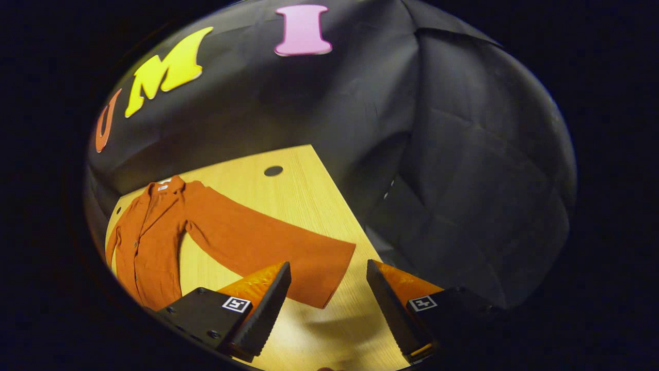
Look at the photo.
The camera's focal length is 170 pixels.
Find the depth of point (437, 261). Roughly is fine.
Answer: It's about 46 centimeters away.
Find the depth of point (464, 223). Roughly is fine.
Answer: It's about 36 centimeters away.
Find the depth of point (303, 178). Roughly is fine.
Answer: It's about 41 centimeters away.
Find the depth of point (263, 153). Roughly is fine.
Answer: It's about 54 centimeters away.
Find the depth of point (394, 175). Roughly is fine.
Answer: It's about 67 centimeters away.
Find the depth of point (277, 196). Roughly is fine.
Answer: It's about 35 centimeters away.
